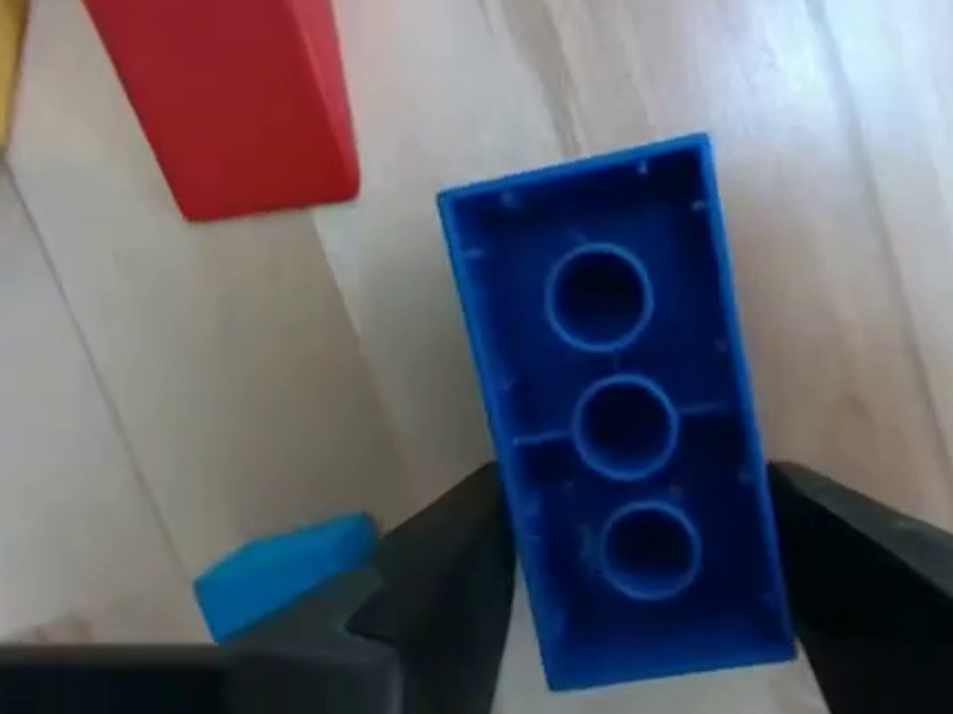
Current distance from fingertips to the blue block at (623, 411)? Reply in plain English.

2.7 centimeters, roughly.

Current distance from fingertips to the red block at (219, 76)? Reply in plain English.

8.5 centimeters, roughly.

